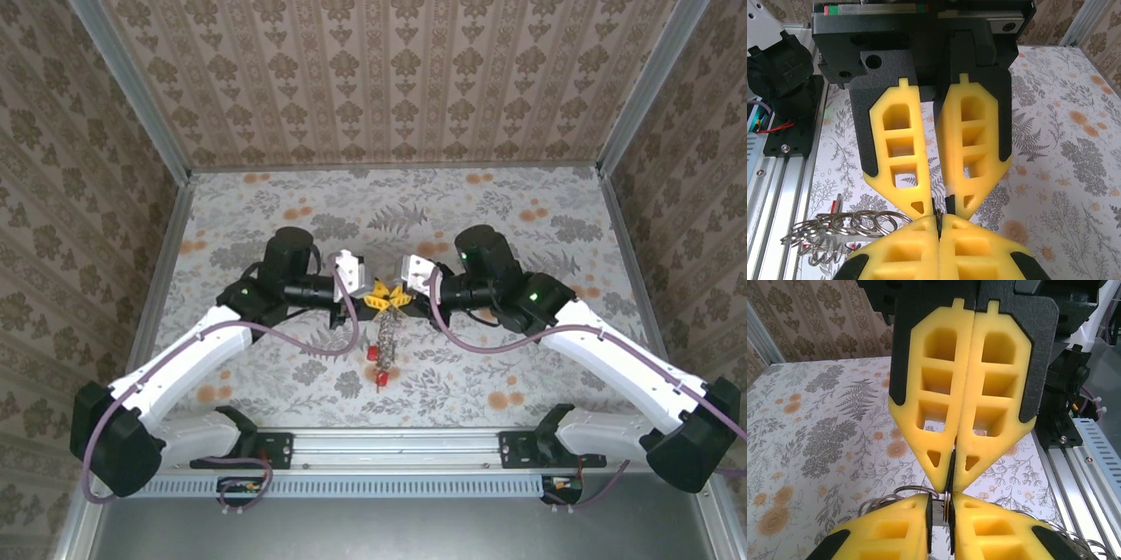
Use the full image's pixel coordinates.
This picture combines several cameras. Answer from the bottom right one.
the point at (836,402) distance from lens:
54.1 cm.
farther item, the point at (1094,346) vs the point at (951,309):
The point at (1094,346).
closer one (the point at (974,447), the point at (862,345)):
The point at (974,447).
the point at (846,364) camera distance:
66.3 cm.
lens-to-point at (901,527) distance:
7.0 cm.
